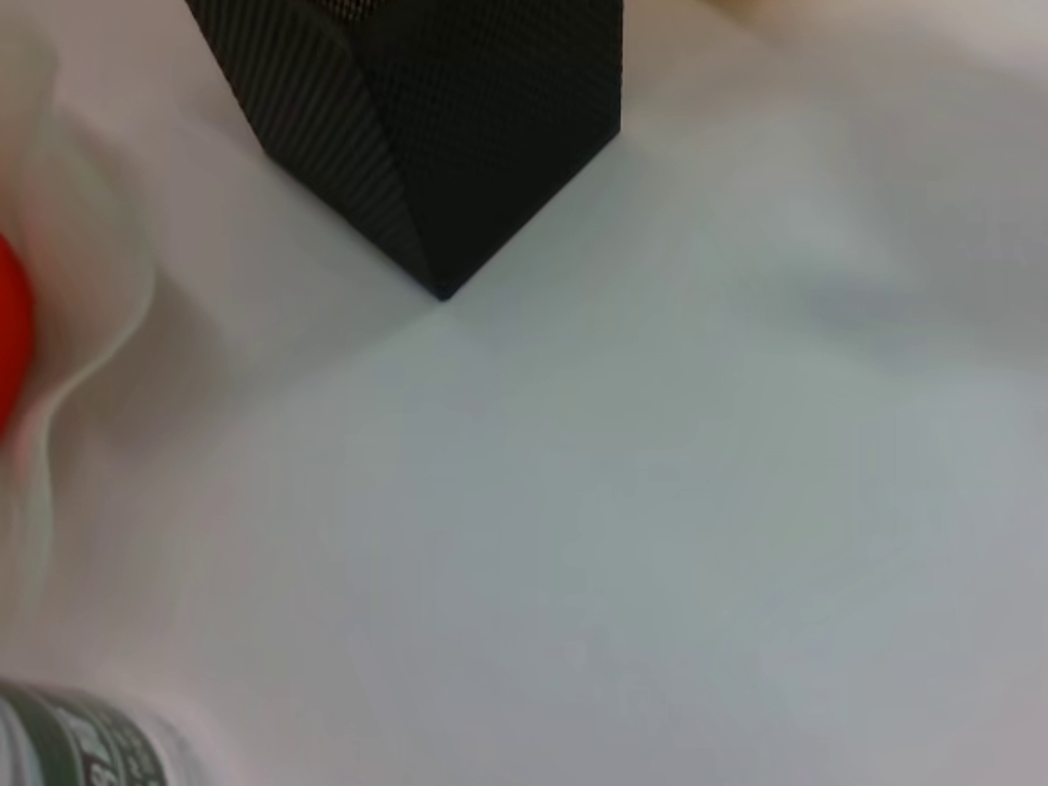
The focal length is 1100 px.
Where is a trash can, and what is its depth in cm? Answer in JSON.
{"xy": [437, 93], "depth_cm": 21.8}
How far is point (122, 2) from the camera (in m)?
0.324
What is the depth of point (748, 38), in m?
0.313
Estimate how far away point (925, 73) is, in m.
0.307
